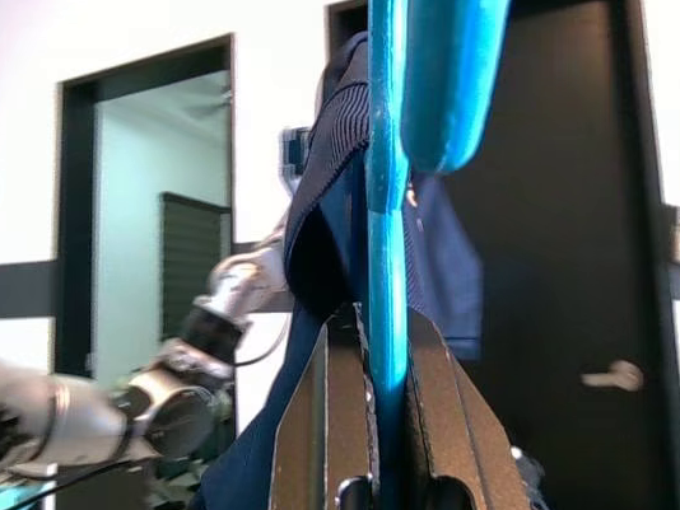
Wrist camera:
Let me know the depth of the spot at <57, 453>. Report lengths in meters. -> 0.374m
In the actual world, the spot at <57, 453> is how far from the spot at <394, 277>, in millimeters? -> 390mm
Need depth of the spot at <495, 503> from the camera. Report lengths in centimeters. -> 6.1cm
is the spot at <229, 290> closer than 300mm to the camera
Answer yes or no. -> no
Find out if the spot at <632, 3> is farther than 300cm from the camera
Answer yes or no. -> no
